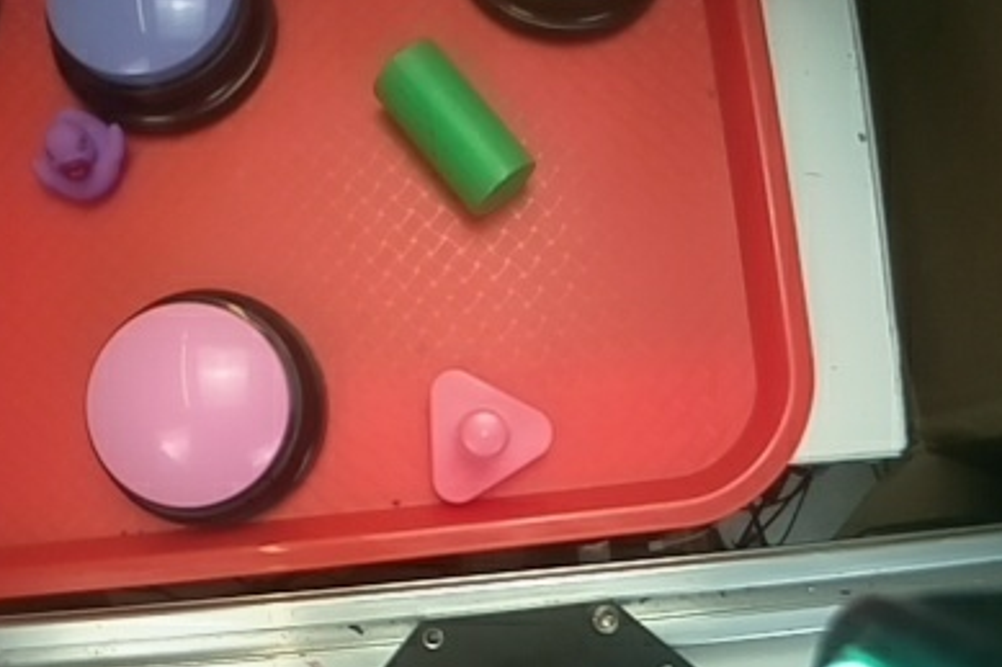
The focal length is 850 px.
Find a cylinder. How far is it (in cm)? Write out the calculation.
Pixel: (423, 91)
Edges: (394, 55), (510, 196)
Apparent size = sqrt((510 - 394)^2 + (196 - 55)^2) = 183 px
Actual size ≈ 6.3 cm
Depth = focal length * actual size / apparent size = 850 * 6.3 / 183 = 29.3 cm
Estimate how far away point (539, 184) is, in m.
0.324
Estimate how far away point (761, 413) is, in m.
0.322
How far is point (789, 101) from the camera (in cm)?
33.6
